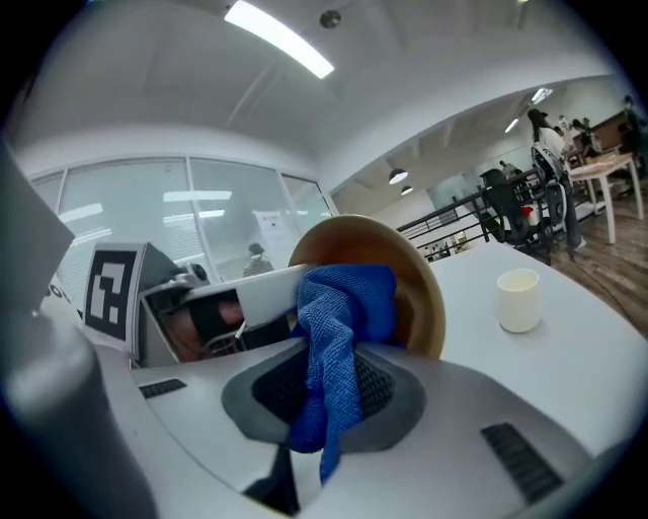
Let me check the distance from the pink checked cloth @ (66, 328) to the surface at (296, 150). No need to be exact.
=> I don't see a pink checked cloth.
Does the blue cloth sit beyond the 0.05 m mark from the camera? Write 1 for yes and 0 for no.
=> 1
